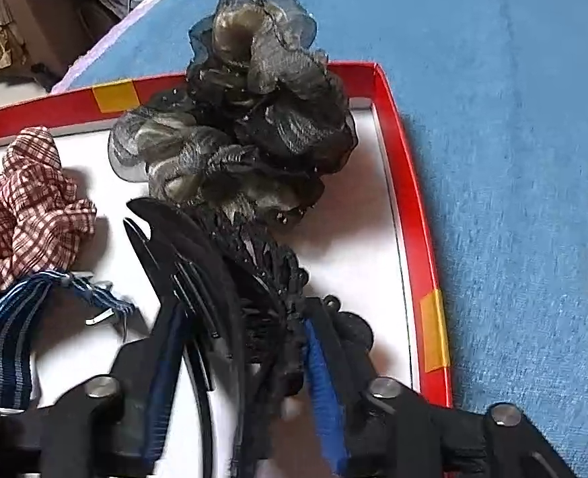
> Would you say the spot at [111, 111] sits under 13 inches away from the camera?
yes
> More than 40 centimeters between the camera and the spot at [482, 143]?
no
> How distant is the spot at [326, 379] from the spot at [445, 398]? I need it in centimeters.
4.8 centimeters
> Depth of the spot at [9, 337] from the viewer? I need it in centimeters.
13.7 centimeters
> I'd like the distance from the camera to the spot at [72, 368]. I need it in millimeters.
142 millimeters
